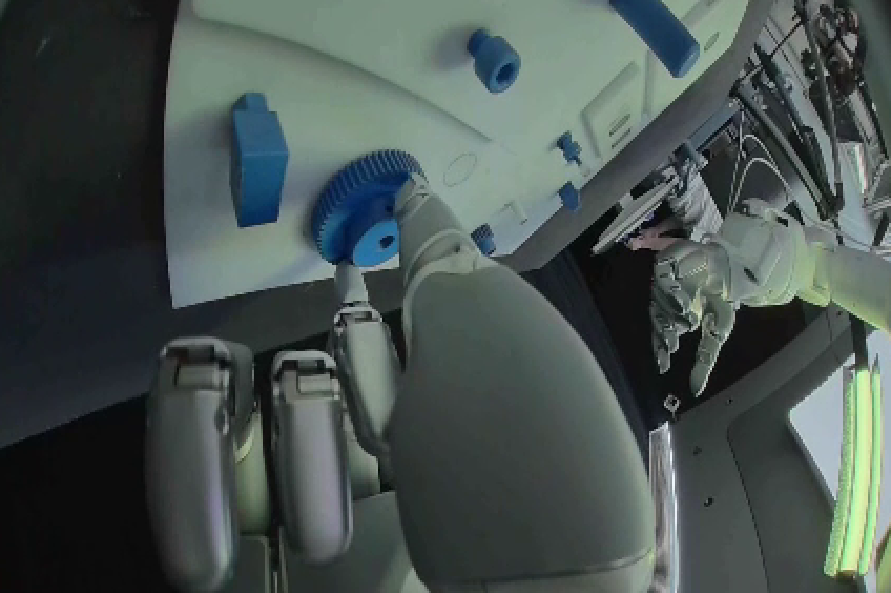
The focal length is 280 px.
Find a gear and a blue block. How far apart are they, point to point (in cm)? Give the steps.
Gear: pixel (362, 209), depth ≈ 12.1 cm
Blue block: pixel (255, 154), depth ≈ 5.4 cm
Gap in the image plane ≈ 1.5 cm
Depth gap = 12.1 − 5.4 = 6.7 cm
Straight-line distance = √(gap in the image plane² + depth gap²) = √(1.5² + 6.7²) = 6.9 cm
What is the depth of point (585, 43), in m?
0.10
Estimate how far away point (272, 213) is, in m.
0.07
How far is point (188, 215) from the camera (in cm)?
7.8
